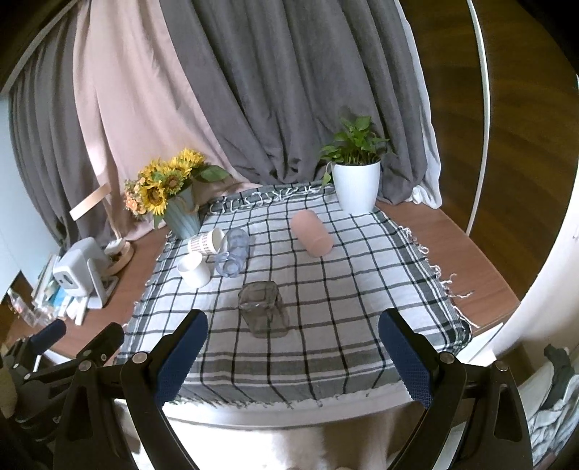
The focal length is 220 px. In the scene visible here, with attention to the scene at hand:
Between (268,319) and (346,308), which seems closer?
(268,319)

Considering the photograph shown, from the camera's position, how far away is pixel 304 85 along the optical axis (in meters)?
0.562

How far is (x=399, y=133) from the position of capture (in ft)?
1.610

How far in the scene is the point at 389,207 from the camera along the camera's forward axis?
0.627m

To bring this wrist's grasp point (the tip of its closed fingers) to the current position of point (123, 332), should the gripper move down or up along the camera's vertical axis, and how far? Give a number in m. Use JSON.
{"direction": "down", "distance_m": 0.028}

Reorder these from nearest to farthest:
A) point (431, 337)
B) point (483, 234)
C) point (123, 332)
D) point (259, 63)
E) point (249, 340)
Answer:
point (123, 332)
point (431, 337)
point (249, 340)
point (483, 234)
point (259, 63)

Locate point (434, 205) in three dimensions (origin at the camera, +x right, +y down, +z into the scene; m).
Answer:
(0.443, -0.133, 0.586)

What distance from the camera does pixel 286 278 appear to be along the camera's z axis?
469 mm

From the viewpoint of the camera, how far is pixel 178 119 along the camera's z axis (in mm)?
548

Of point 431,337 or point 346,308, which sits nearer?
point 431,337

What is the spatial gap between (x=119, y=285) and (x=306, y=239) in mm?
609

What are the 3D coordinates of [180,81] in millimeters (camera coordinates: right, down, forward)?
(-371, -551, 512)

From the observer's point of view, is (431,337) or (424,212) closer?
(431,337)

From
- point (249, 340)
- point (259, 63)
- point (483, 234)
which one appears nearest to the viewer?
point (249, 340)

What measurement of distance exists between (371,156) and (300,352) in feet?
1.665

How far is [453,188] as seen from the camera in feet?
1.603

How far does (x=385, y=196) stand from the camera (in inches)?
25.47

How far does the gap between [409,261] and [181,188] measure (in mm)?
643

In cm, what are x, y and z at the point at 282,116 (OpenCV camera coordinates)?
(-3.2, -42.2, 62.2)

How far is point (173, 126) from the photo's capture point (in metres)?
0.569

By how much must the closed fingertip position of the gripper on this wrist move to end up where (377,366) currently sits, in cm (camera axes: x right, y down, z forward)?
(12.7, 14.3, 15.8)

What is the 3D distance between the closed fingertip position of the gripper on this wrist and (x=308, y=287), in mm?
312

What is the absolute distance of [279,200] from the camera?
75.0 cm

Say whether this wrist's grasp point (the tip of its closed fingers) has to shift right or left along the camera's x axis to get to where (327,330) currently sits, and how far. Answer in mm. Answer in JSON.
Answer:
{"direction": "right", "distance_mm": 58}

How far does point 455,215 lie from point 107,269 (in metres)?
1.124

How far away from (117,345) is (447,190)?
0.750 metres

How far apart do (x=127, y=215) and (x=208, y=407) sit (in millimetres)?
809
